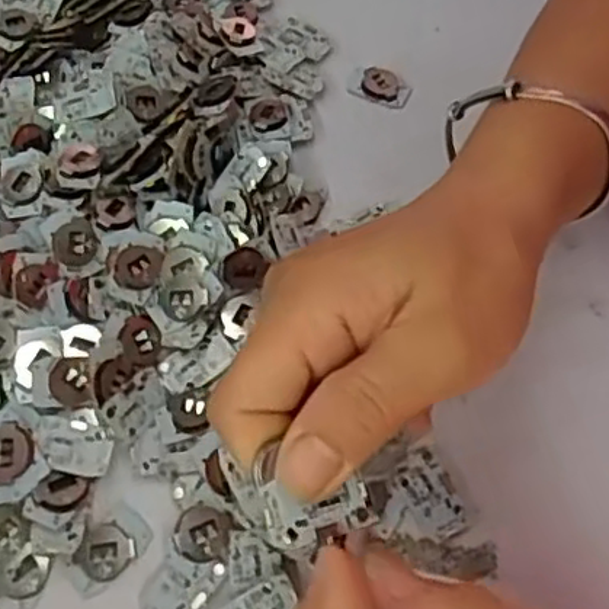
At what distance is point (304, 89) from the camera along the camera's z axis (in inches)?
15.24

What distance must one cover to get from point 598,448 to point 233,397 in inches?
6.34

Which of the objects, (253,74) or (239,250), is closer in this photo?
(239,250)

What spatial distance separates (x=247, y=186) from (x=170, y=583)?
0.16 m

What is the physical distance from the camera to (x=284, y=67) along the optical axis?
39.1 cm

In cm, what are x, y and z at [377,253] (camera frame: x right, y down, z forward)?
(2.1, -1.6, 24.3)

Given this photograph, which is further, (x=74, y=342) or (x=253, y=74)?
(x=253, y=74)

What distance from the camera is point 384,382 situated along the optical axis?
0.23 meters

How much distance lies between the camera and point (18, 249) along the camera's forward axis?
33.1 cm

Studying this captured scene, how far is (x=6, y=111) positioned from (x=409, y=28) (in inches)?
8.12

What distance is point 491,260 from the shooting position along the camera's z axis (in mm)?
250

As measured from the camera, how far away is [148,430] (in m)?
0.32

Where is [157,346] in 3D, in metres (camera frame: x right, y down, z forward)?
(-0.059, 0.016, 0.333)

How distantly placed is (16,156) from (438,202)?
0.19m

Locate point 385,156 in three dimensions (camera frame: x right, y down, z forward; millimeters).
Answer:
(38, -70, 381)

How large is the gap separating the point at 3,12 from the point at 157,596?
0.28 m

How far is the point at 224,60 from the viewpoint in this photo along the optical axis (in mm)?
383

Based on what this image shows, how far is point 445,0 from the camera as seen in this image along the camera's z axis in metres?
0.42

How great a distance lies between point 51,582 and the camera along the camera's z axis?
30.4 cm

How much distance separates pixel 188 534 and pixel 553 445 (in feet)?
0.45
